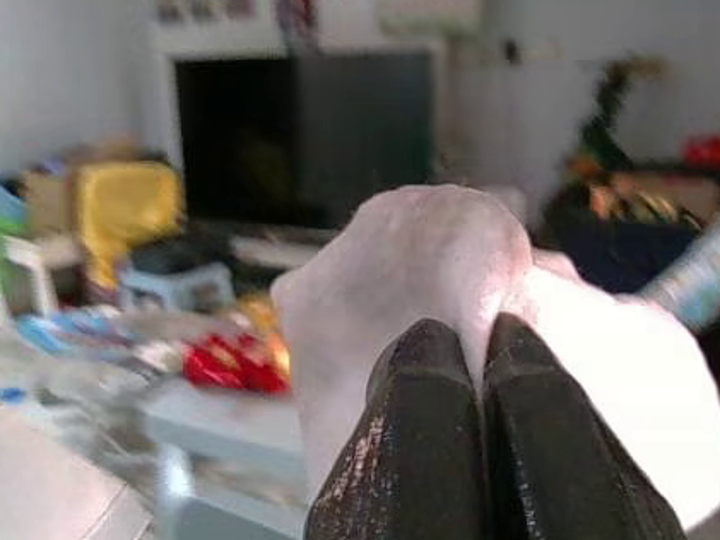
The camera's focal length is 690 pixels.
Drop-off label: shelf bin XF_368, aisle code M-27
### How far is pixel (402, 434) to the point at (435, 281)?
Around 0.044 m.

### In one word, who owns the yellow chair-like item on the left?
Unknown

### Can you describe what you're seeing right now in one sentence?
My two dark gripper fingers are up against a pale, whitish object in a cluttered room, with a large dark screen, a yellow item and some bright red things blurred in the background.

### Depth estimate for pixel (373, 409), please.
Around 0.071 m.

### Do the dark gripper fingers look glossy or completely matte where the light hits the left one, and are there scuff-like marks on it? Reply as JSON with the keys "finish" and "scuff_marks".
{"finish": "glossy", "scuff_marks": true}

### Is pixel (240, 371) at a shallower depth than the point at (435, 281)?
no

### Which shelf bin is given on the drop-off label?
Shelf bin XF_368

